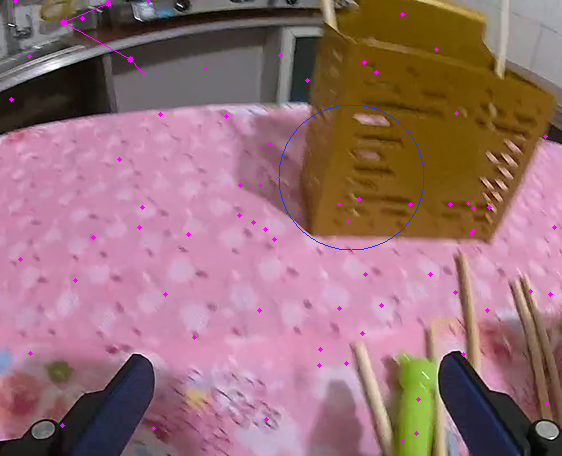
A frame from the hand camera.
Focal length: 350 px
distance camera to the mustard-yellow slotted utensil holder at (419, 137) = 7 inches
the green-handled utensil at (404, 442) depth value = 5 inches
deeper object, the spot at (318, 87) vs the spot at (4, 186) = the spot at (4, 186)
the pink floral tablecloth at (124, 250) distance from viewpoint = 8 inches
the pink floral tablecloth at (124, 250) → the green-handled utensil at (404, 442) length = 8 inches
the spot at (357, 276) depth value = 8 inches
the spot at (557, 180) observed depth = 14 inches
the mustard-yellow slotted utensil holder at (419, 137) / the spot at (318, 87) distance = 3 inches
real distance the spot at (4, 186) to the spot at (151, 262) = 8 inches
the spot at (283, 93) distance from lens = 49 inches
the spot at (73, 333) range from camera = 6 inches
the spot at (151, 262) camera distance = 8 inches
